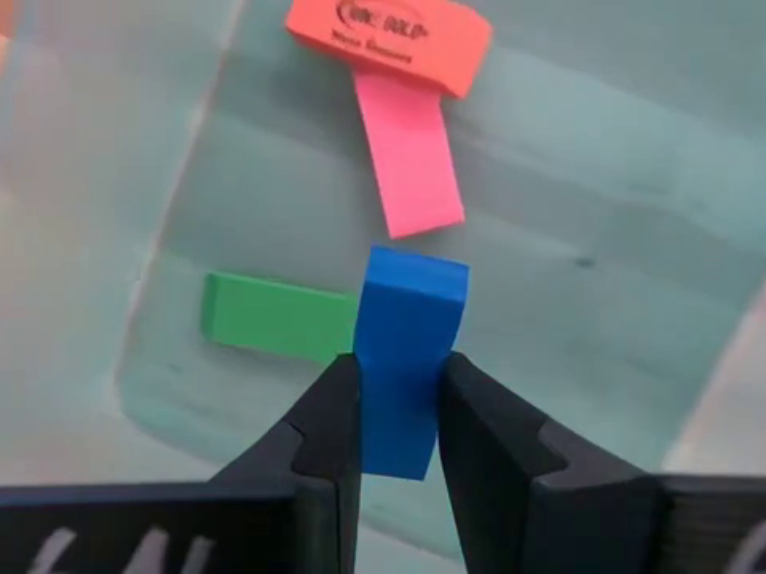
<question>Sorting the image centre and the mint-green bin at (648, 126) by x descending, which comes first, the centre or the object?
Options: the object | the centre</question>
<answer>the object</answer>
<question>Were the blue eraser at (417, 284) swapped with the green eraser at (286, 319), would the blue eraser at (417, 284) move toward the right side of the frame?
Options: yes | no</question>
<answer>no</answer>
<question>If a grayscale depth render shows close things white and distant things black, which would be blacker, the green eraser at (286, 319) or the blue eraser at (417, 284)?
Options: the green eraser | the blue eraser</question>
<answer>the green eraser</answer>
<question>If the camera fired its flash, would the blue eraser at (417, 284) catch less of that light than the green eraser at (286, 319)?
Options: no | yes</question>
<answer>no</answer>
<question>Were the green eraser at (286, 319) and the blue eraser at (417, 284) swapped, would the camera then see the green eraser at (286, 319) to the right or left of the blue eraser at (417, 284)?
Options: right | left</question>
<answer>right</answer>
